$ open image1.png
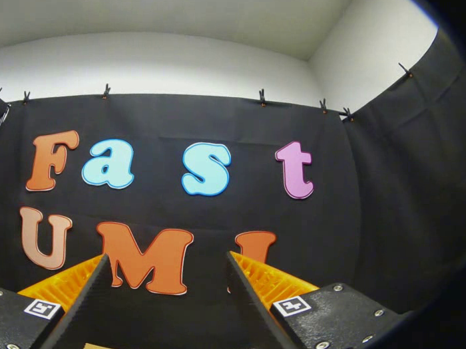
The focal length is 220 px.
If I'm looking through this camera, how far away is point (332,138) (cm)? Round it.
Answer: 87 centimetres
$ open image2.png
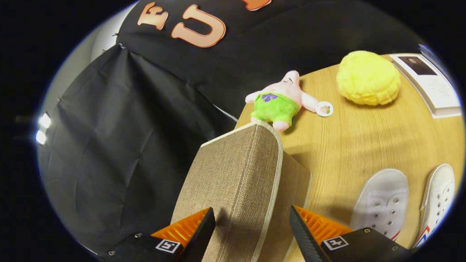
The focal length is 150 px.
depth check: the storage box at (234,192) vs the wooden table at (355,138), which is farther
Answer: the wooden table
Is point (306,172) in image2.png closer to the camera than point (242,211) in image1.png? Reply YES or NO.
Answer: YES
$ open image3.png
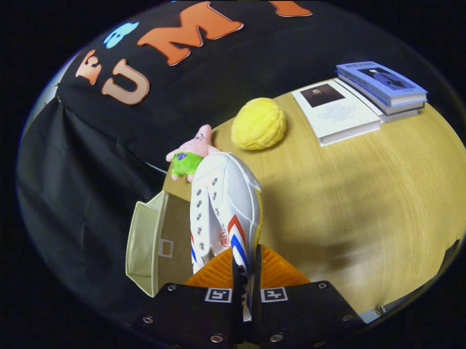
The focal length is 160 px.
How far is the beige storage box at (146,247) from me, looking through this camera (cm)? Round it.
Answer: 42 centimetres
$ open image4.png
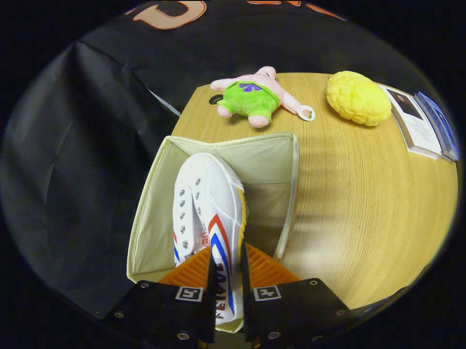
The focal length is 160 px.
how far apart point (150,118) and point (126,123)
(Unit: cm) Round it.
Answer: 16 centimetres
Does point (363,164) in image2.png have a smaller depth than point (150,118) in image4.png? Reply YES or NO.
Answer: YES
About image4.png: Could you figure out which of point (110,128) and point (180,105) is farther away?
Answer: point (180,105)
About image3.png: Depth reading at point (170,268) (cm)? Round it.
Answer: 26 centimetres
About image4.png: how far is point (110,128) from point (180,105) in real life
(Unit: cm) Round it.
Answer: 50 centimetres
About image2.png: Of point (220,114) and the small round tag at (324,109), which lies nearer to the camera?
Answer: the small round tag at (324,109)
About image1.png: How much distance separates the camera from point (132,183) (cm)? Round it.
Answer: 67 centimetres
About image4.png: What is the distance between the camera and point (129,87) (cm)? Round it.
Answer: 62 centimetres
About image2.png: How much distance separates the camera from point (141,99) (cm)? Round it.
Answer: 82 centimetres
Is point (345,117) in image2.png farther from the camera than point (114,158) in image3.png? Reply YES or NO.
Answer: NO
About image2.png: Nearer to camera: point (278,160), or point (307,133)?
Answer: point (278,160)
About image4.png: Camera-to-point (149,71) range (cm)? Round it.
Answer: 62 centimetres
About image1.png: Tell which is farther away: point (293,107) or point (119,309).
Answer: point (293,107)
